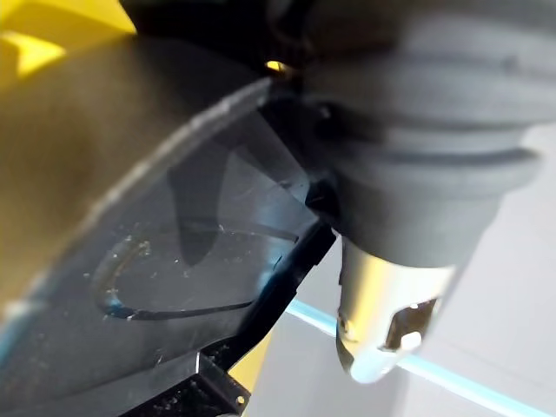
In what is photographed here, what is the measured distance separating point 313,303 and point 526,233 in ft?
1.498

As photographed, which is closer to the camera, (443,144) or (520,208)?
(443,144)

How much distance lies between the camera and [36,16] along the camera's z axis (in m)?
0.087

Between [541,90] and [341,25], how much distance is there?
6.2 cm

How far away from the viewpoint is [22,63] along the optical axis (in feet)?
0.280

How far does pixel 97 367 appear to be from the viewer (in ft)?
0.486

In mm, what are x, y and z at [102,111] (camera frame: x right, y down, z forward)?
(-56, -32, 81)

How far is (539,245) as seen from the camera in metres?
0.516

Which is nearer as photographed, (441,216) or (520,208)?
(441,216)

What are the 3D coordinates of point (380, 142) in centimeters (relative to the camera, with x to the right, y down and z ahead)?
(3.2, -2.4, 8.7)

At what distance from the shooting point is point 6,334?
0.084 m

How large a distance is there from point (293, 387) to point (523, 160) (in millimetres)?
653

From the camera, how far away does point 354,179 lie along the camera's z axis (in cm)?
9.3

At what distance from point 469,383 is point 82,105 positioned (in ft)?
2.327

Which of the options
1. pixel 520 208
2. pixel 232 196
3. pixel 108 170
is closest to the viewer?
pixel 108 170

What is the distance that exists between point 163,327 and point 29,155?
136 mm

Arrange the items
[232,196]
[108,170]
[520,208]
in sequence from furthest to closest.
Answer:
[520,208], [232,196], [108,170]

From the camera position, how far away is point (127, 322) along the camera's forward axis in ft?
0.480

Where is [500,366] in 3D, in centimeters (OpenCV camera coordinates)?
(41.8, 29.0, 50.8)

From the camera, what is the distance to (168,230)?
12.9 centimetres

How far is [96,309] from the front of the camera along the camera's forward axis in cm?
12.4

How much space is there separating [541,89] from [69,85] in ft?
0.477

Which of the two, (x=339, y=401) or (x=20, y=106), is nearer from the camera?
(x=20, y=106)
